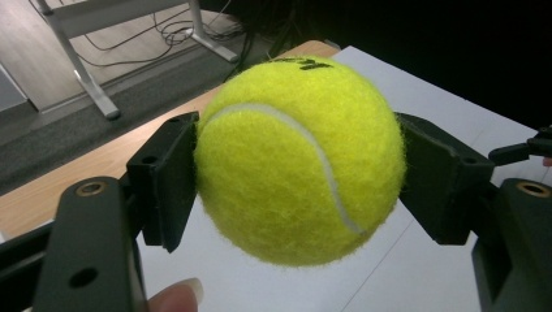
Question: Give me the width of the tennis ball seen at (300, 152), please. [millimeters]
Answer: 68 mm

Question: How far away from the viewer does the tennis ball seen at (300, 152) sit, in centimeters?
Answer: 7.6 cm

